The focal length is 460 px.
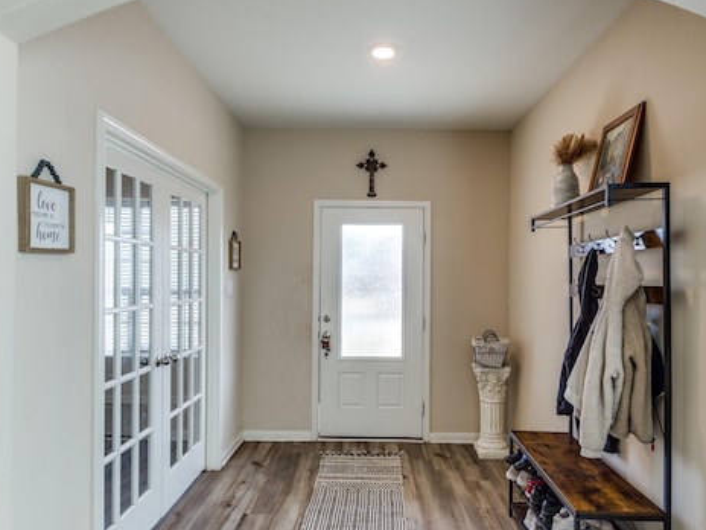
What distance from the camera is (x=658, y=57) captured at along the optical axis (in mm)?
1779

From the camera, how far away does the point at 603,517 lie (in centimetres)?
164

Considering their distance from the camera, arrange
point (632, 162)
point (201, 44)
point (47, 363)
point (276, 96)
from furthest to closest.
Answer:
point (276, 96)
point (201, 44)
point (632, 162)
point (47, 363)

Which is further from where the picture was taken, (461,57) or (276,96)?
(276,96)

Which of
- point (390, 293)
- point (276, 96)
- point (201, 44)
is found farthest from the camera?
point (390, 293)

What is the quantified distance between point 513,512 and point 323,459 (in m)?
1.41

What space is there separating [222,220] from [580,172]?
2.29 meters

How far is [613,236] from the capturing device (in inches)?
81.6

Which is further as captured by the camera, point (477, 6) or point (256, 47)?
point (256, 47)

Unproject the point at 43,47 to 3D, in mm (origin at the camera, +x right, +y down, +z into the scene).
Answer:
(-971, -681, 1481)

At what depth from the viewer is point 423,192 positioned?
3760mm

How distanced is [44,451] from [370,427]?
2.64m

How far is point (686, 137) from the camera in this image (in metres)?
1.61

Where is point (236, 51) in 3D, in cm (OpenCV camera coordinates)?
(-62, -114, 249)

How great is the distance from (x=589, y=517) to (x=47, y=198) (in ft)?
7.05

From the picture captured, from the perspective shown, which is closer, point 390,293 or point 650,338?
point 650,338

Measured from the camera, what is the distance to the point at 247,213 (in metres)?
3.82

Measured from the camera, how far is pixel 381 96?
306cm

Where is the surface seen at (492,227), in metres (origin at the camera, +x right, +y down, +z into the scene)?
(1.15, -0.31, 3.74)

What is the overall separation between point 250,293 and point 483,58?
96.7 inches

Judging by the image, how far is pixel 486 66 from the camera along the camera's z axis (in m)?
2.59

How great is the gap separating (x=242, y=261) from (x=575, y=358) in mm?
2626

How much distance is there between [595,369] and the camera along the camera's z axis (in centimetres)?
168
